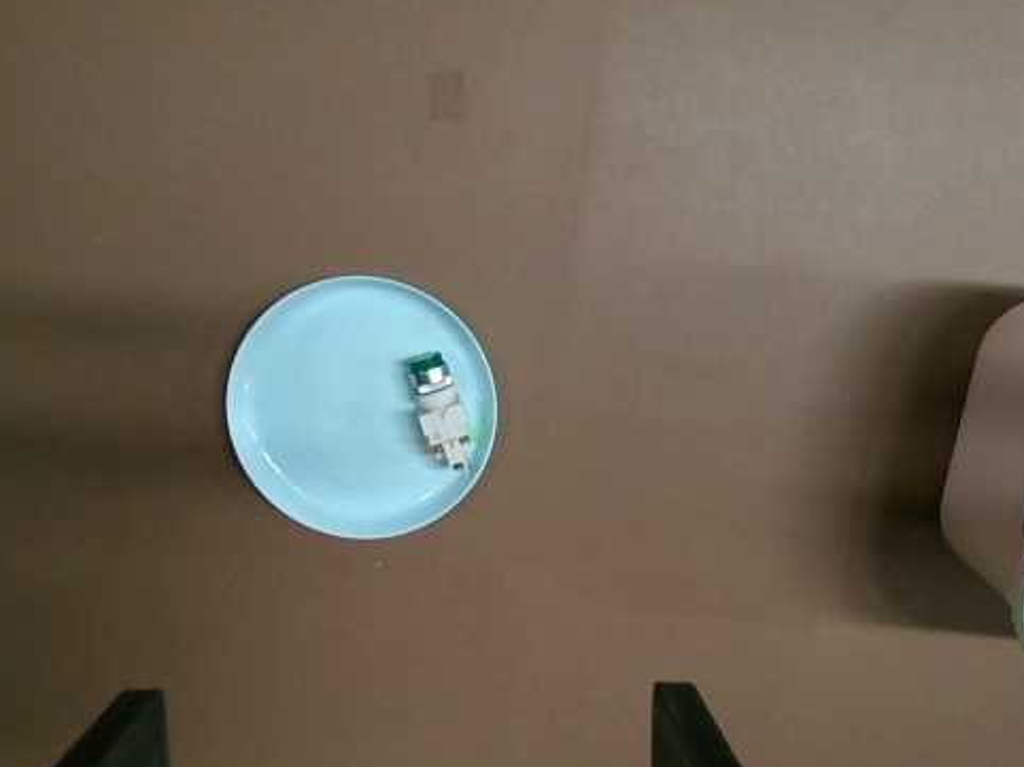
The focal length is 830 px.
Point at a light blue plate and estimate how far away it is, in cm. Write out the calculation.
Position in the image: (323, 428)
Edge pixels: (228, 407), (496, 407)
Size in the image = 496 - 228 = 268 px
Real size ~ 18.4 cm
Distance from the camera = focal length * real size / size in the image = 830 * 18.4 / 268 = 57.0 cm
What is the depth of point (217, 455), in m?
0.586
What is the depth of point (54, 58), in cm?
52.8
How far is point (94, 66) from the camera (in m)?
0.529
